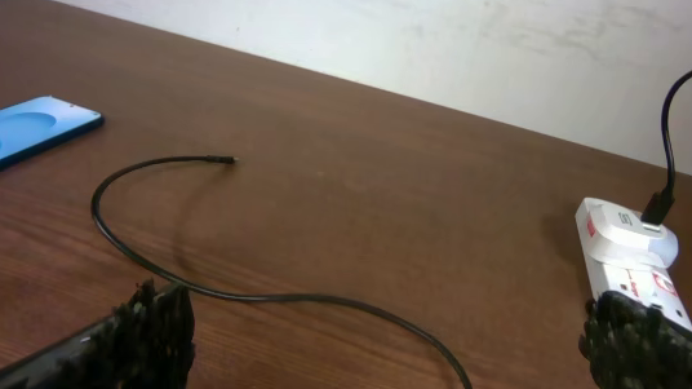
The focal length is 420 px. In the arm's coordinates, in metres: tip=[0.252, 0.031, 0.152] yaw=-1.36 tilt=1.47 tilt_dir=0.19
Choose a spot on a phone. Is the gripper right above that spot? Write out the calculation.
Phone: pixel (31, 126)
Spot straight below the gripper: below the image
Offset right in the image ≈ -0.310 m
Offset up in the image ≈ 0.271 m
Image right, in the arm's axes = (cos(yaw), sin(yaw)) = (cos(-1.36), sin(-1.36)) = (0.209, -0.978)
Image up, in the arm's axes = (-sin(yaw), cos(yaw)) = (0.978, 0.209)
Move = offset right × image right + offset up × image up = -0.310 × (0.209, -0.978) + 0.271 × (0.978, 0.209) = (0.200, 0.360) m
Goal = tip + move = (0.252, 0.031) + (0.200, 0.360) = (0.452, 0.391) m
Distance to move = √(0.200² + 0.360²) = 0.412 m
Lined up (within 0.02 m)? 0.412 ≥ 0.02, so no
